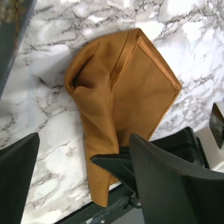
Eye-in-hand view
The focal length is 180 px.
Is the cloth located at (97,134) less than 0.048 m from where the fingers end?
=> No.
